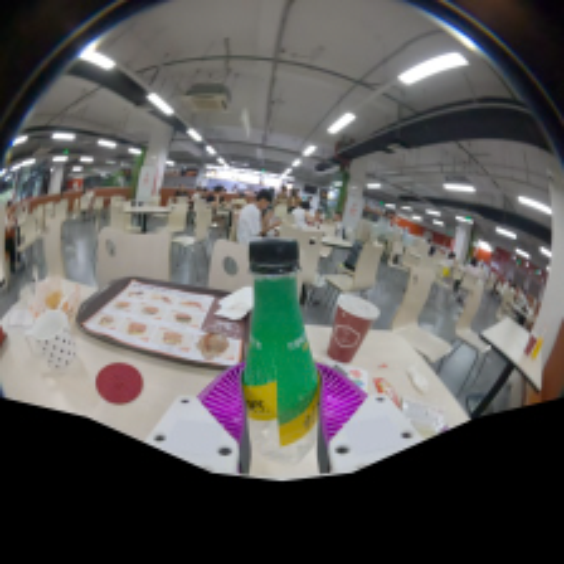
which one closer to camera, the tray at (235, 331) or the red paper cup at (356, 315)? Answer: the red paper cup
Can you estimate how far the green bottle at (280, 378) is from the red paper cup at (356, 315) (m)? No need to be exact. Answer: 0.32m
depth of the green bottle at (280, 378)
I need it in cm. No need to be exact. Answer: 10cm
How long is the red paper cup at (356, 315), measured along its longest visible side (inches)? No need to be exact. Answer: 5in
